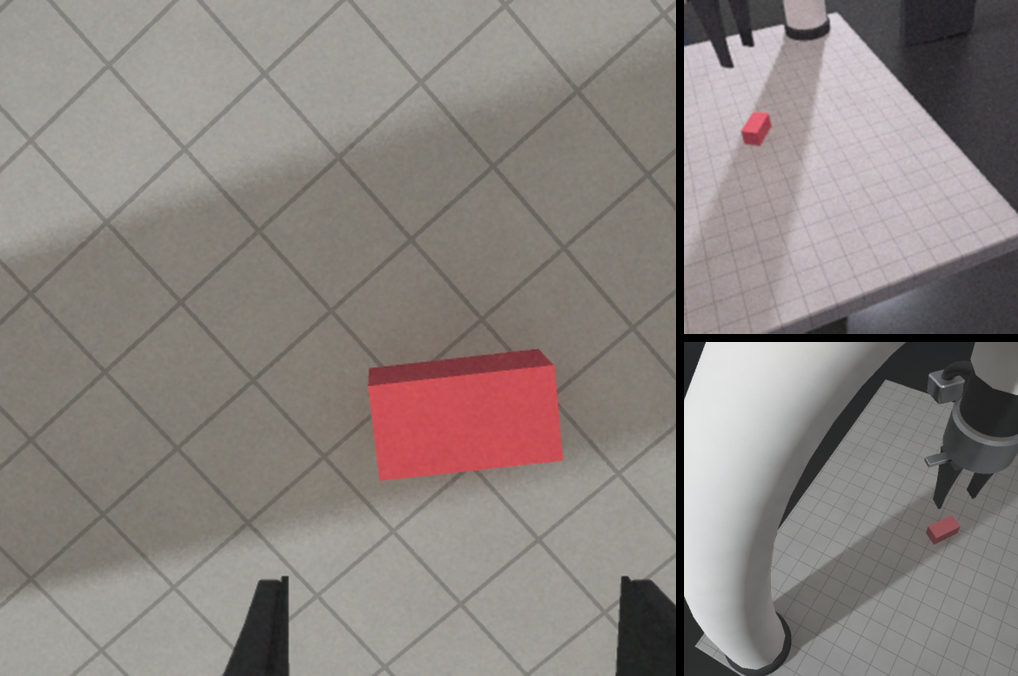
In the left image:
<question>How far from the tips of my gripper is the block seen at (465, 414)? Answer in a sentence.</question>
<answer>Measured from the fingertips, the block seen at (465, 414) is 97mm away.</answer>
